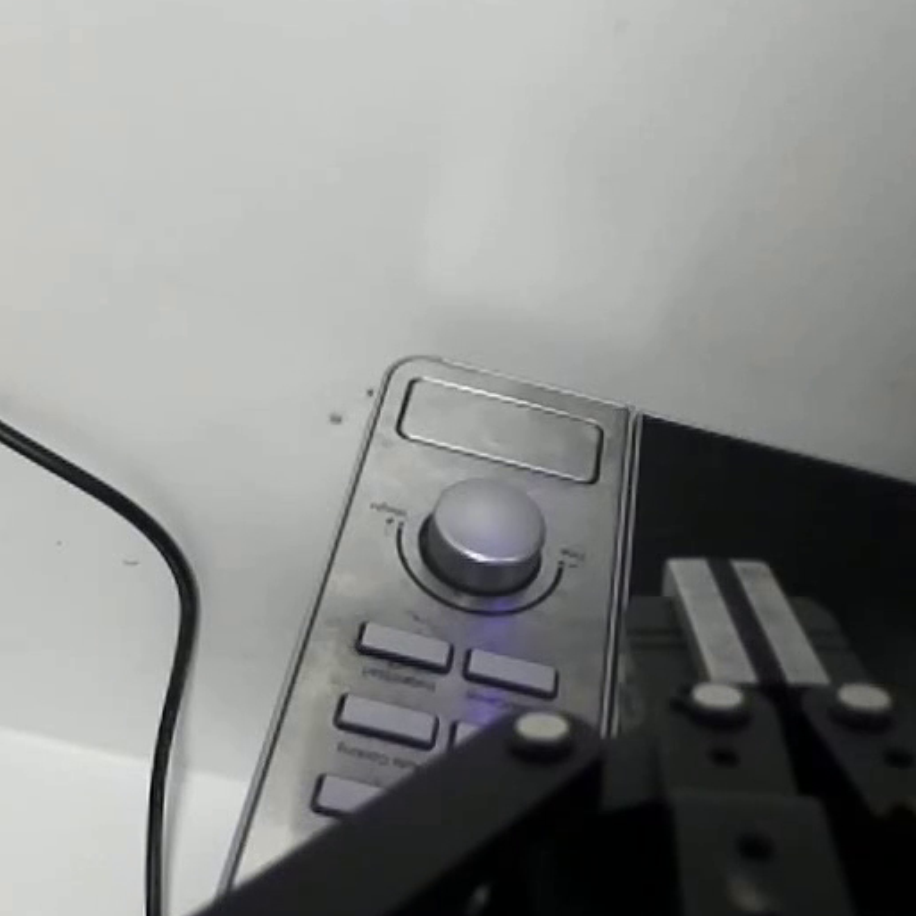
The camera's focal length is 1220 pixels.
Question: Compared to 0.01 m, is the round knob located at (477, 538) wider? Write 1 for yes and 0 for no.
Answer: 1

